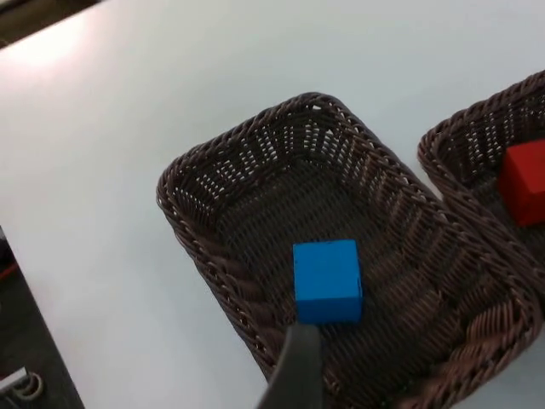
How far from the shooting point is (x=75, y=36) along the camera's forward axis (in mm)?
675

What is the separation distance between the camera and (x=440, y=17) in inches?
24.96

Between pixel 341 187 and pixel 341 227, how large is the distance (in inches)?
1.71

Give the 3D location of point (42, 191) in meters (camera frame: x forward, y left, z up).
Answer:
(0.541, 0.237, 0.029)

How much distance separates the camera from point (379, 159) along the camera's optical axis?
1.474 feet

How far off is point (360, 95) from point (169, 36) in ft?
0.851

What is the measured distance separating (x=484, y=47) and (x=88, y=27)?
19.37 inches

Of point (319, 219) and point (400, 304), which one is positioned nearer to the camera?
point (400, 304)

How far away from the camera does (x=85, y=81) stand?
0.627m

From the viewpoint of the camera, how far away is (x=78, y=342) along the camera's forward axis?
447 mm

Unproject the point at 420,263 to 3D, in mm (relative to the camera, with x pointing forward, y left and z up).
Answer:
(442, -126, -37)

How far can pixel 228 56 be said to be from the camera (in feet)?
2.062

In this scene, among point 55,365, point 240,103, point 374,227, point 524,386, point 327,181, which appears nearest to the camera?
point 524,386

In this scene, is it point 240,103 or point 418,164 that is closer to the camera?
point 418,164

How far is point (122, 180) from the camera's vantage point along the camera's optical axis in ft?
1.769

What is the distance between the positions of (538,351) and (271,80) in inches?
15.21

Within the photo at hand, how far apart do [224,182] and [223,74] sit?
7.17 inches

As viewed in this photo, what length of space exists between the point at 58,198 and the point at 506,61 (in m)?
0.506

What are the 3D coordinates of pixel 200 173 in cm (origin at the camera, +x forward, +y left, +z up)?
(47.4, 6.5, 4.2)

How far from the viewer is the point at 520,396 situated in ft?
1.288

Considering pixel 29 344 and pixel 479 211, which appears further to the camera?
pixel 29 344

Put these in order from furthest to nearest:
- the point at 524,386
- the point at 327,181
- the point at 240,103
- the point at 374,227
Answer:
the point at 240,103, the point at 327,181, the point at 374,227, the point at 524,386

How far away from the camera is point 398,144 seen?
0.533 meters
